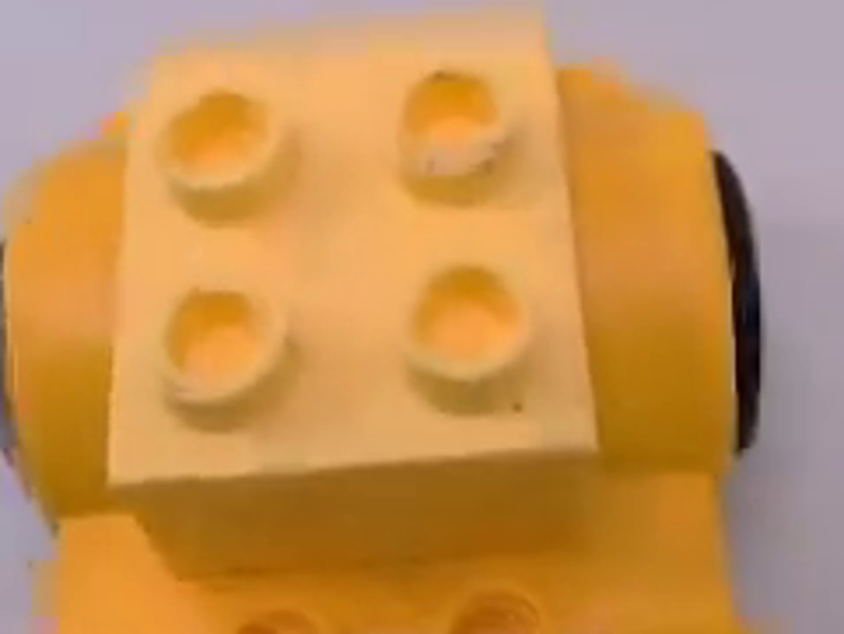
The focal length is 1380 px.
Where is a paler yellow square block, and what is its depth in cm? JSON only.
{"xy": [355, 271], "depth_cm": 9.4}
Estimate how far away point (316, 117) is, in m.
0.10
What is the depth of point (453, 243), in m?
0.10
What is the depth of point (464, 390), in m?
0.09
